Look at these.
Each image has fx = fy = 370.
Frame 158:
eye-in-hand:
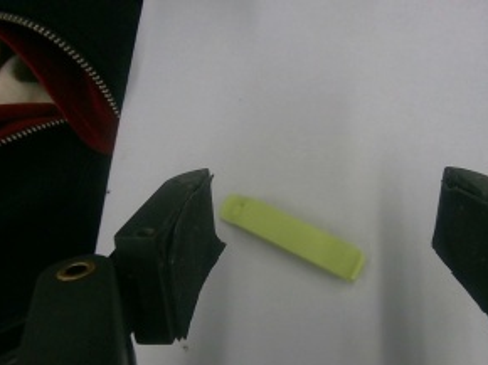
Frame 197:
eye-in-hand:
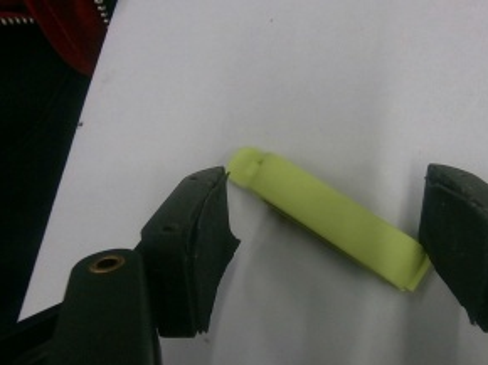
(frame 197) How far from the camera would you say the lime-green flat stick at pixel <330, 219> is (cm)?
The depth is 9.9 cm.

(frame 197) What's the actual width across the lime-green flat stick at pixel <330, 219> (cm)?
About 1.3 cm.

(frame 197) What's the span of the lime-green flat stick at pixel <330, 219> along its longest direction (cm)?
Around 6.7 cm, longest side.

